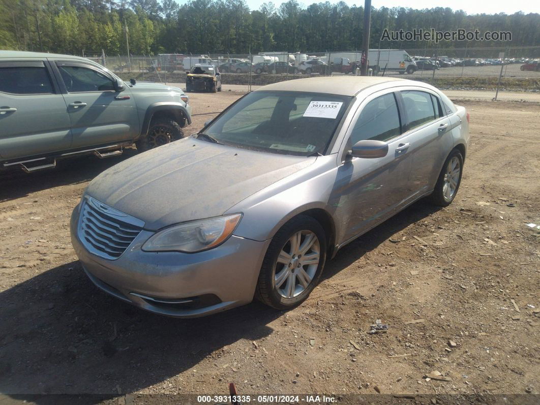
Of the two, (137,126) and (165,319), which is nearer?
(165,319)

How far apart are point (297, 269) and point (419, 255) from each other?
1658 mm

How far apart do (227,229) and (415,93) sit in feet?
10.4

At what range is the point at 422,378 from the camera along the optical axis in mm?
2549

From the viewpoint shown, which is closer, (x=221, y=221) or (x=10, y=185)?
(x=221, y=221)

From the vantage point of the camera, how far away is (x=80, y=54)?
210 feet

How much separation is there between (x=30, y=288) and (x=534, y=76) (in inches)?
1427

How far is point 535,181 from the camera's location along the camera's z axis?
6.50 m

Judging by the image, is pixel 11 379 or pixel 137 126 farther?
pixel 137 126

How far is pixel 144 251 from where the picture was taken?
263 centimetres

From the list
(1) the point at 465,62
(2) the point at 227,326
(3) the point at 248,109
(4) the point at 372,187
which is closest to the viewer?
(2) the point at 227,326

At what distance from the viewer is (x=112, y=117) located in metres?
6.77

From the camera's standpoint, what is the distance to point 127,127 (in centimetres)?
700

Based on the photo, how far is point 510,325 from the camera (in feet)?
10.1

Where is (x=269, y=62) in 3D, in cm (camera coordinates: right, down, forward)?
(-7, -1302, 3753)

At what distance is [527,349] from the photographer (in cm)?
280

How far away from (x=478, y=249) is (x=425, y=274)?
913 mm

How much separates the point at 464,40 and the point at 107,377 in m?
83.3

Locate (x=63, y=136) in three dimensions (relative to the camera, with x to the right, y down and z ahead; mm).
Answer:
(-3139, -996, 6121)

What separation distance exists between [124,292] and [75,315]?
2.24 feet

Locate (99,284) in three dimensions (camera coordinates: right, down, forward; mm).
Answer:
(-1262, 605, 2980)

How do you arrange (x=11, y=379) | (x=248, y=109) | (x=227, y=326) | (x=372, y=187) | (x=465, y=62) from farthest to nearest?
(x=465, y=62)
(x=248, y=109)
(x=372, y=187)
(x=227, y=326)
(x=11, y=379)

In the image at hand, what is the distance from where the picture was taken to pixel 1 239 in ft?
14.6
